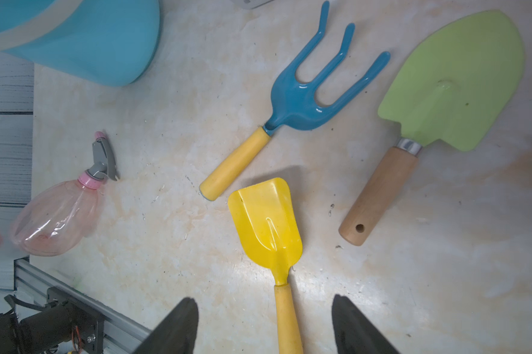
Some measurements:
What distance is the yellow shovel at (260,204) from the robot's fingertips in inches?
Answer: 5 inches
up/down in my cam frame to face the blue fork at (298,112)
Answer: Up
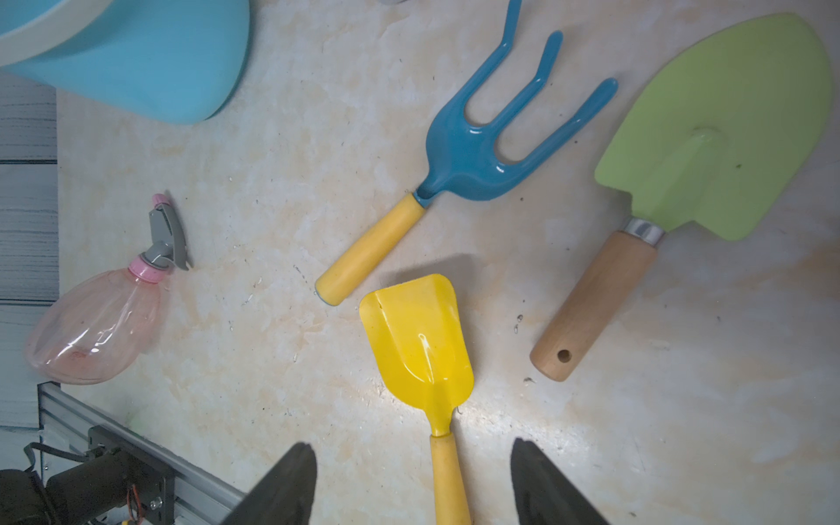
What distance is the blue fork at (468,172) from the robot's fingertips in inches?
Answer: 6 inches
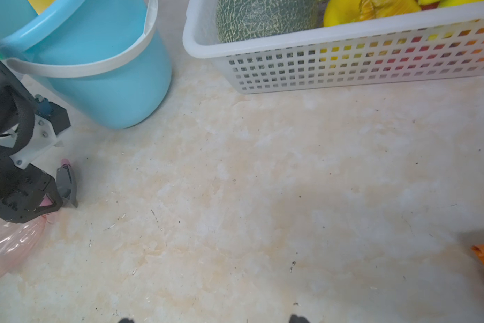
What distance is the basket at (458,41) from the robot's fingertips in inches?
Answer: 11 inches
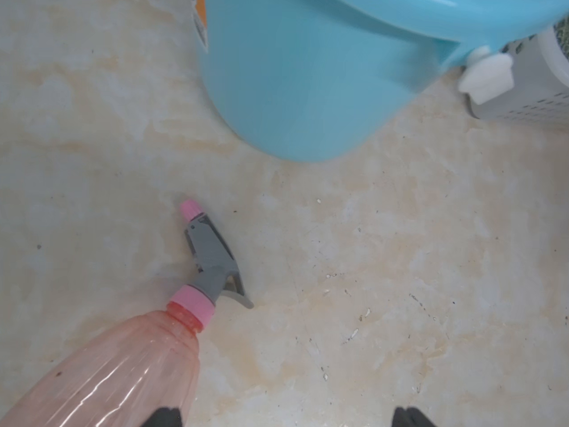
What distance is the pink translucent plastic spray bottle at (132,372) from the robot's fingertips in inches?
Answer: 5 inches
